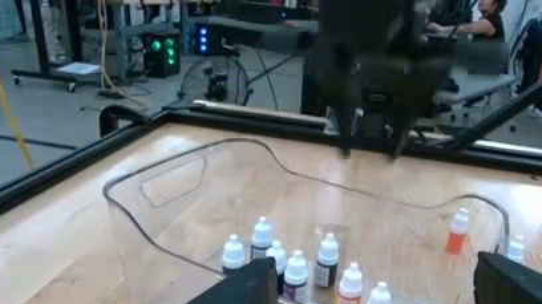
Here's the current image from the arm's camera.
- A list of the two items meant to run from right to left was accidentally written left to right. Which item heads that mistaken list, the small white-capped bottle located at [348, 296] or the white cap located at [263, 230]?
= the white cap
- If I'm looking into the lens and want the small white-capped bottle located at [348, 296] moved next to the white cap located at [263, 230], do I move it to my right or left?
= right
- Scanning the photo bottom row first and moving up, which gets encountered later, the white cap located at [263, 230] or the small white-capped bottle located at [348, 296]?
= the white cap
